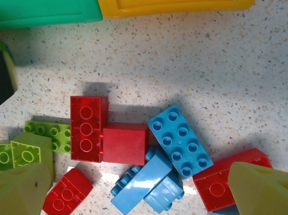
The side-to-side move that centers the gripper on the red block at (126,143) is 0.011 m left.
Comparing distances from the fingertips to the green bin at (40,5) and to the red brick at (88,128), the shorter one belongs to the red brick.
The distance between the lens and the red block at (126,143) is 0.164 m.
